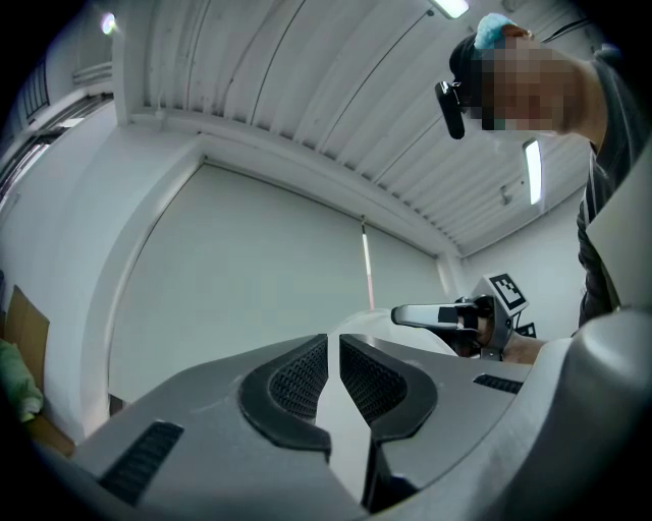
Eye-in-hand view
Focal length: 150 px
Say which is more distant from the camera: the spot at (220, 315) or the spot at (362, 245).
Answer: The spot at (362, 245) is deeper.
how far away is the spot at (443, 275) from the camera in this shot
(in meters)
Answer: About 2.20 m.
What's the distance between the spot at (220, 315) and the spot at (210, 166) in meters?
Answer: About 1.27 m apart.
How far back from the lens is the spot at (210, 166) in meters?
Answer: The depth is 1.03 m.
How far away does the spot at (377, 242) sit from the point where this was shot in meters?
Answer: Approximately 1.69 m.
Of the two, the spot at (306, 252) and the spot at (345, 235), which is closest to the camera?
Answer: The spot at (306, 252), by the look of it.
How far are the spot at (377, 242) and the spot at (362, 245) from each other in meters?
Answer: I'd say 0.27 m.
